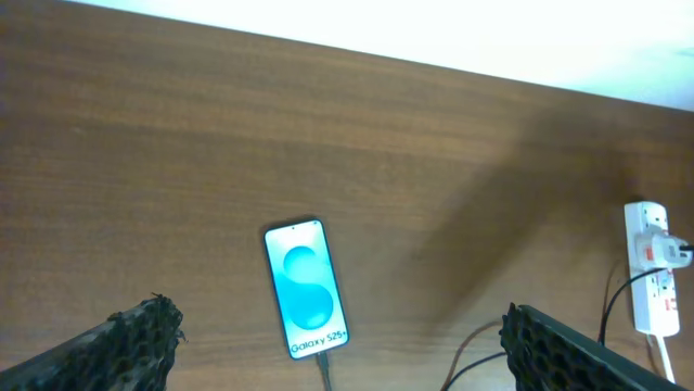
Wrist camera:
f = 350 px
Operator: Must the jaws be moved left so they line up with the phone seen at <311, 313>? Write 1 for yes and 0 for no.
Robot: 1
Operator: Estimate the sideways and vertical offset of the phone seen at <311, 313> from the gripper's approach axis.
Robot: 0.045 m left, then 0.246 m down
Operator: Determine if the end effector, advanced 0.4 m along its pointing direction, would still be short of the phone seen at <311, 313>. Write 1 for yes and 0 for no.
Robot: 0
